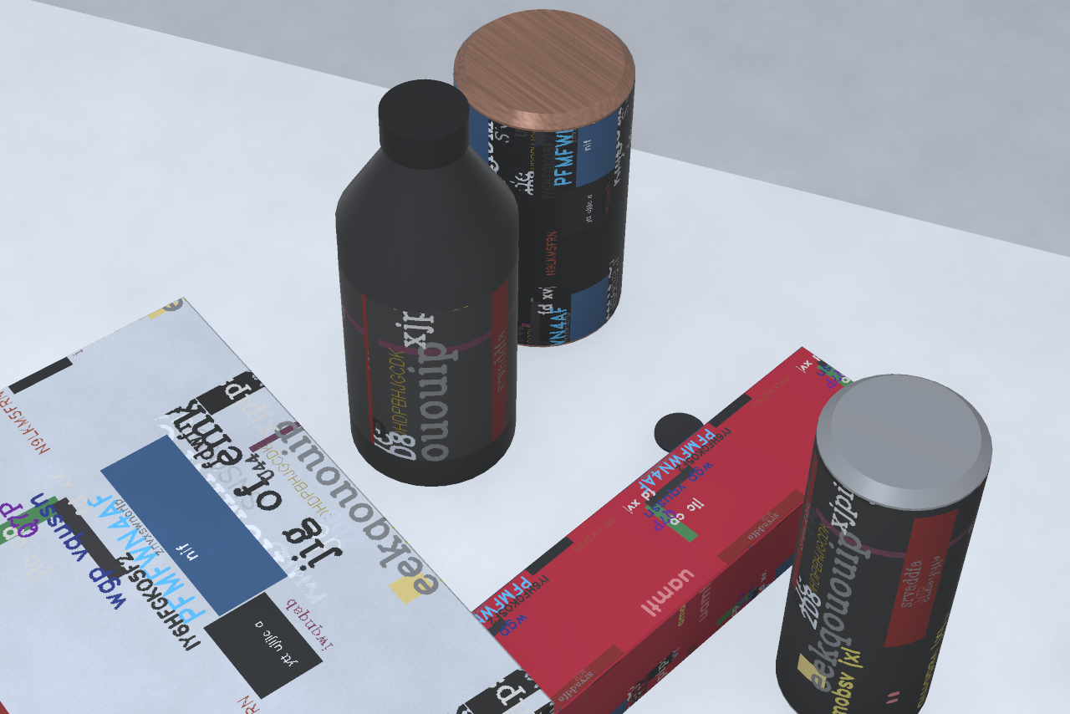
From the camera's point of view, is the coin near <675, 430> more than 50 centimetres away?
Yes.
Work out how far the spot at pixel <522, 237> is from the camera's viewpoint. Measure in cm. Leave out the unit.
80.1
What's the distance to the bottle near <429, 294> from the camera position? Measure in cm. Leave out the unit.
72.6
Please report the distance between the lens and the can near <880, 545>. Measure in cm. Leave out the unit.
64.9
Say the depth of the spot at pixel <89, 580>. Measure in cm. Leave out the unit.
69.8
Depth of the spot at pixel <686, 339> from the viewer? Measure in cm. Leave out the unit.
85.4
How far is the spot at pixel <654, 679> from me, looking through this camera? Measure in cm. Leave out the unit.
74.2
